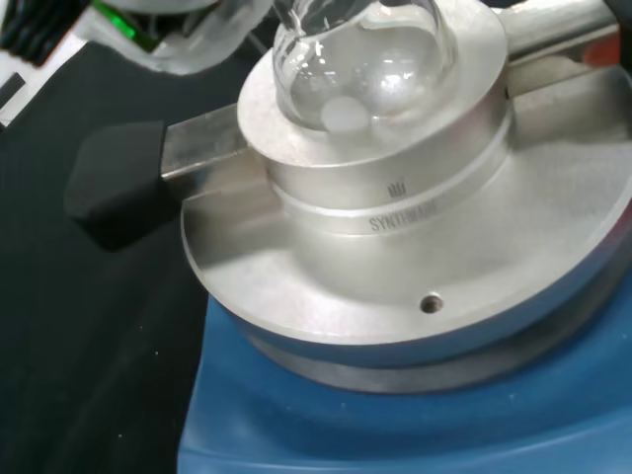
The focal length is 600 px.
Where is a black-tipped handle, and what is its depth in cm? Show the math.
Pixel: (119, 182)
Edges: (65, 195), (162, 180)
Size in pixels = sqrt((162 - 65)^2 + (195 - 180)^2) = 98 px
True size ≈ 3.0 cm
Distance from the camera = focal length * true size / size in pixels = 600 * 3.0 / 98 = 18.4 cm
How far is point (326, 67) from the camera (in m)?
0.160
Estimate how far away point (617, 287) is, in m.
0.170
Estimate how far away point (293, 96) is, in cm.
16.5
